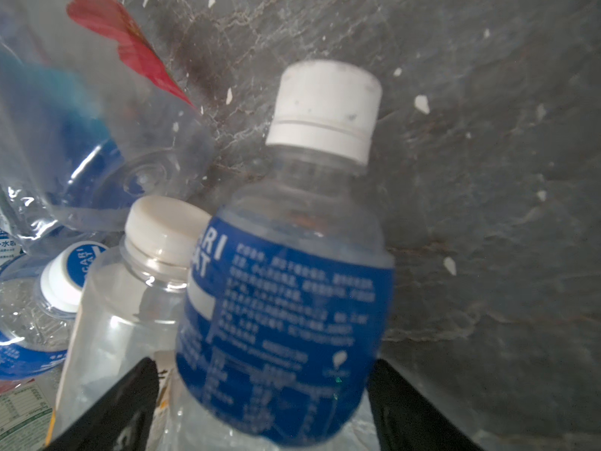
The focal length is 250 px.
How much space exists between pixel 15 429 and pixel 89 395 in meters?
0.147

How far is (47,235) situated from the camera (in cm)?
11.1

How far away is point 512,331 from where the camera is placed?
0.099 meters

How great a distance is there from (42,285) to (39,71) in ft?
0.305

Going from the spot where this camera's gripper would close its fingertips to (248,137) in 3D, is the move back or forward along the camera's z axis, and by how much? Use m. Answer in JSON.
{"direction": "forward", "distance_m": 0.028}

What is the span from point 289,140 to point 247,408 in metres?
0.064

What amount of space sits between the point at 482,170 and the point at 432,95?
3.0cm

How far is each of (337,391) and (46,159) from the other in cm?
12.2

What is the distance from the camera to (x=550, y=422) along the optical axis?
9.9 centimetres

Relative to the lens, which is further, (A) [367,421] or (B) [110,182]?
(A) [367,421]

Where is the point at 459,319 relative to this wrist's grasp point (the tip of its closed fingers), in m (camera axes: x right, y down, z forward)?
(0.073, -0.018, 0.010)

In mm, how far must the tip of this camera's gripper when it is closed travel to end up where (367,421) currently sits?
58

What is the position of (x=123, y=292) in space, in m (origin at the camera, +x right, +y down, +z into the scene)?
(-0.066, 0.023, 0.086)

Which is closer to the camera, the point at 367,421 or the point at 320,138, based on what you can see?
the point at 320,138

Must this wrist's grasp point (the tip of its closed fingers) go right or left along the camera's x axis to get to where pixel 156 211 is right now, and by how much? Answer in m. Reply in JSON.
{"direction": "left", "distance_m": 0.041}

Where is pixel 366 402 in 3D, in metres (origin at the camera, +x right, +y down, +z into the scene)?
(0.028, 0.072, 0.116)

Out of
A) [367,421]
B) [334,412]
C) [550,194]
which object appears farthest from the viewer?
[367,421]

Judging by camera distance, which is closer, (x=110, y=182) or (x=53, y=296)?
(x=110, y=182)

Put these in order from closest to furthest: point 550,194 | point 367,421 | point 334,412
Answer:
point 334,412 < point 550,194 < point 367,421

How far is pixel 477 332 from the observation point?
10.2 cm

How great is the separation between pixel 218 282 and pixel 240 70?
0.104 metres

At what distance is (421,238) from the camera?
104 mm

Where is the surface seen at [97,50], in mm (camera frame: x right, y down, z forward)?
(-71, -58, 79)

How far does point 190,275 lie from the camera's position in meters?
0.068

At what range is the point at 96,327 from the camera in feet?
0.277

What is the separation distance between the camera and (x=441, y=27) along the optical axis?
3.82 inches

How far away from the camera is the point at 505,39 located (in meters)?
0.093
